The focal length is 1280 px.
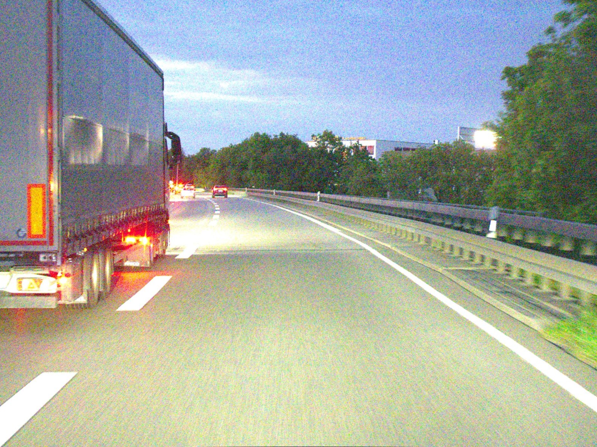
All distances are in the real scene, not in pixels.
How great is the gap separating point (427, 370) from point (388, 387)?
113 centimetres

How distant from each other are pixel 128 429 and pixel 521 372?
400 cm

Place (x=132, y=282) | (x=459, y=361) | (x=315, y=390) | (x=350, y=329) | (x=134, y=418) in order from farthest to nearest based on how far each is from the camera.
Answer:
(x=132, y=282) → (x=350, y=329) → (x=459, y=361) → (x=315, y=390) → (x=134, y=418)

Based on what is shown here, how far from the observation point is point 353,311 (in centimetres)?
1622

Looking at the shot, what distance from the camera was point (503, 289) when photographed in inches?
737

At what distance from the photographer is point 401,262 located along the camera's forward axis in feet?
86.6

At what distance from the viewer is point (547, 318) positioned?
1474 centimetres

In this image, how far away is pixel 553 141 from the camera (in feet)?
119

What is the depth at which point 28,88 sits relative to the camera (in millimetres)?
11931

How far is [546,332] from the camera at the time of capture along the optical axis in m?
14.0

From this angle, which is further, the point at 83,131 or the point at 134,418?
the point at 83,131

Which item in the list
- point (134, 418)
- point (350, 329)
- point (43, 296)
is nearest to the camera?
point (134, 418)

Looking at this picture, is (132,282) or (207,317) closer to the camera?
(207,317)

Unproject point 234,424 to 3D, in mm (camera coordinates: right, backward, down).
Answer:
(-418, -8416, 1316)

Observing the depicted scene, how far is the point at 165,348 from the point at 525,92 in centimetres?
3094

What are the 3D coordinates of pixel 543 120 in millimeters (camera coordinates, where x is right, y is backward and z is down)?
(6991, -36380, -2920)

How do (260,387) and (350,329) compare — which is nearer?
(260,387)

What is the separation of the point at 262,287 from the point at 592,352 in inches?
347

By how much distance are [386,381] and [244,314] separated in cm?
560

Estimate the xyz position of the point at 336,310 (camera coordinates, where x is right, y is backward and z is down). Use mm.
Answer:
(492, -16529, 1120)

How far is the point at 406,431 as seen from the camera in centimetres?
833

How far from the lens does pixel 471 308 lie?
665 inches

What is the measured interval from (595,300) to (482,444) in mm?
8478
